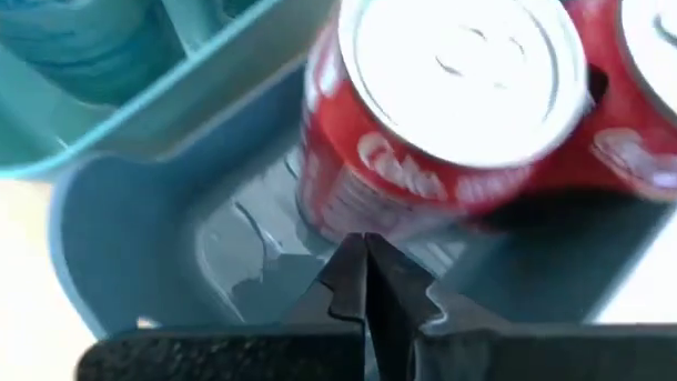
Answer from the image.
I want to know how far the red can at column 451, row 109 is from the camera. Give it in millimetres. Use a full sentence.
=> The camera sees the red can at column 451, row 109 at a depth of 78 millimetres.
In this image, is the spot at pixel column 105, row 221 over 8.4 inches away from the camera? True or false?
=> False
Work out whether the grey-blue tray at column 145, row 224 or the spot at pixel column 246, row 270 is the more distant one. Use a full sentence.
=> Between the grey-blue tray at column 145, row 224 and the spot at pixel column 246, row 270, the one lying at greater depth is the spot at pixel column 246, row 270.
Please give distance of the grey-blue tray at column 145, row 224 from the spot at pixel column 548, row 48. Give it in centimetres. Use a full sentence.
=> The distance from the grey-blue tray at column 145, row 224 to the spot at pixel column 548, row 48 is 14.8 centimetres.
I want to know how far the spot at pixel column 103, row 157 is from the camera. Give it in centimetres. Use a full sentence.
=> The spot at pixel column 103, row 157 is at a depth of 11.3 centimetres.
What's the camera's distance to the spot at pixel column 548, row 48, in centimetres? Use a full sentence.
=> The spot at pixel column 548, row 48 has a depth from the camera of 8.5 centimetres.
